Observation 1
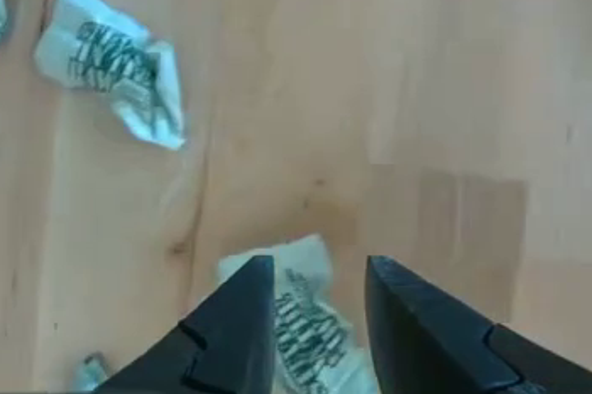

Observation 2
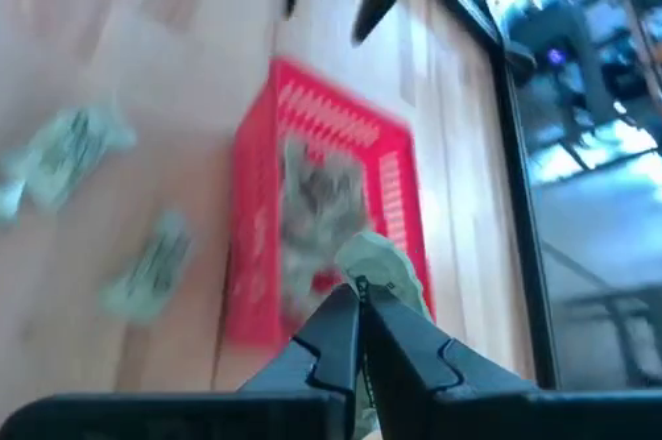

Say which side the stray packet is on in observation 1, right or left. left
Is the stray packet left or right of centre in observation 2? left
